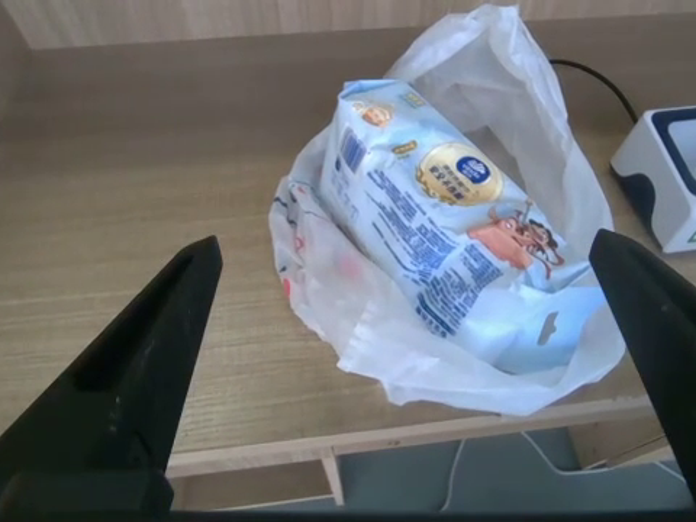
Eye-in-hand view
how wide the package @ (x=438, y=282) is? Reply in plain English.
The package @ (x=438, y=282): about 23.0 centimetres.

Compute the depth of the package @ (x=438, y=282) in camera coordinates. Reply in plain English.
Close to 29.2 centimetres.

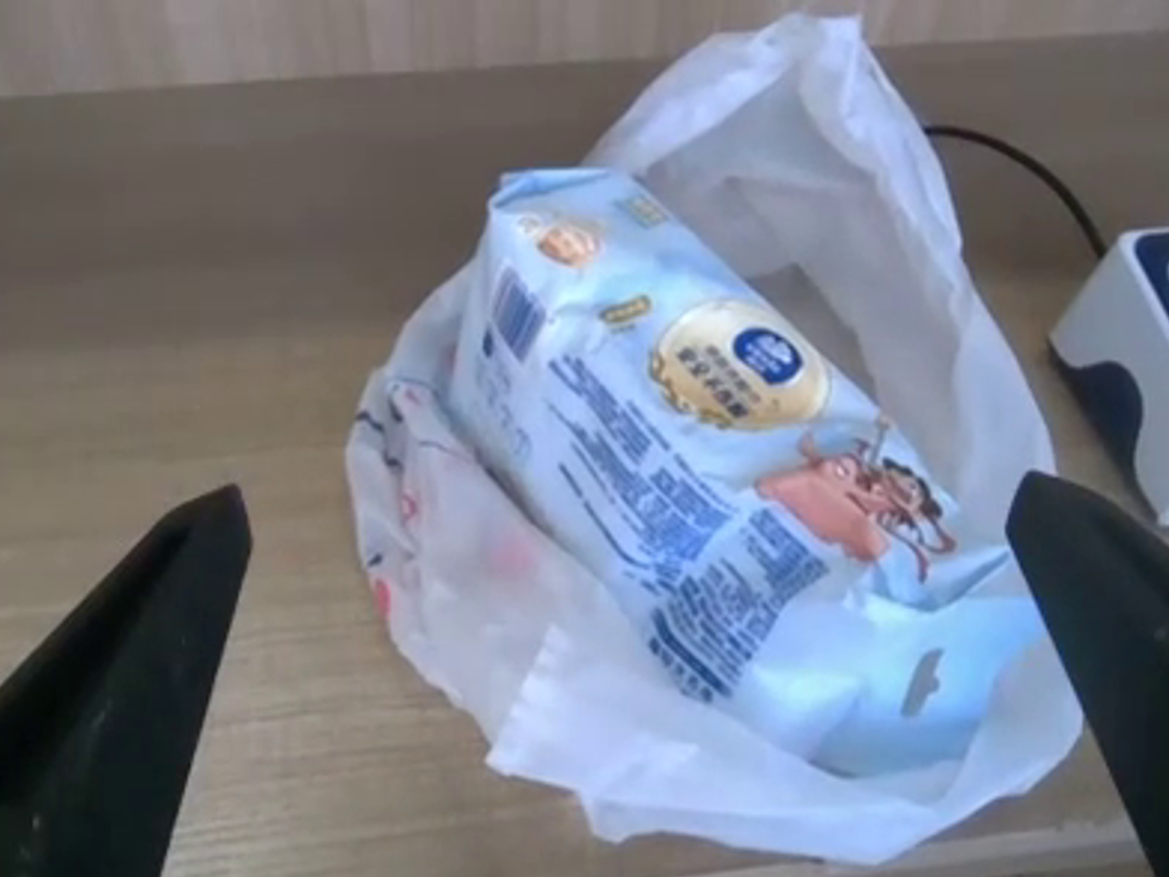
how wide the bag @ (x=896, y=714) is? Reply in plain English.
The bag @ (x=896, y=714): about 23.1 centimetres.

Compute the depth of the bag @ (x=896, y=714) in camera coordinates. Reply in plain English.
Close to 28.2 centimetres.

